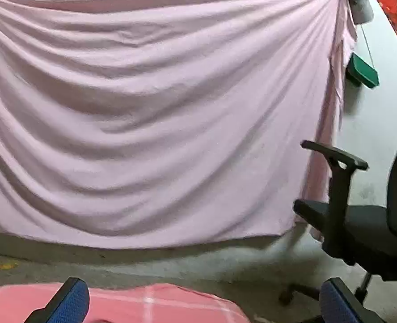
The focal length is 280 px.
what depth is pixel (257, 205) at
In centimetres, please.
107.6 cm.

what depth is pixel (53, 198) at
In centimetres, please.
93.2 cm.

what depth is pixel (131, 240) at
In centimetres, please.
102.8 cm.

what depth is pixel (293, 231) at
In centimetres, please.
113.9 cm.

